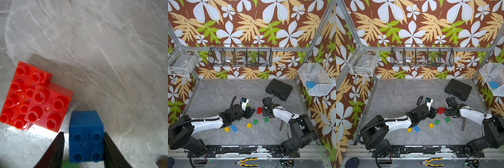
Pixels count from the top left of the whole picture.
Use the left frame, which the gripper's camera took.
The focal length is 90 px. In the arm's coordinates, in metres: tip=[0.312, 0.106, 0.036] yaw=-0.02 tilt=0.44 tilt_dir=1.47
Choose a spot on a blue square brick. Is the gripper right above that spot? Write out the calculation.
Blue square brick: pixel (85, 139)
Where the gripper would land: (83, 137)
Offset right in the picture ≈ 0.002 m
Offset up in the picture ≈ 0.006 m (as if seen from straight overhead; perspective puts the point's pixel below the landing spot)
Picture right, in the arm's axes = (cos(yaw), sin(yaw)) = (cos(-0.02), sin(-0.02)) = (1.000, -0.020)
Picture up, in the arm's axes = (-sin(yaw), cos(yaw)) = (0.020, 1.000)
Move = offset right * picture right + offset up * picture up = 0.002 * (1.000, -0.020) + 0.006 * (0.020, 1.000) = (0.002, 0.006) m
Target = tip + move = (0.312, 0.106) + (0.002, 0.006) = (0.314, 0.112) m
Distance to move = sqrt(0.002^2 + 0.006^2) = 0.006 m
Lined up (within 0.02 m)? 0.006 < 0.02, so yes
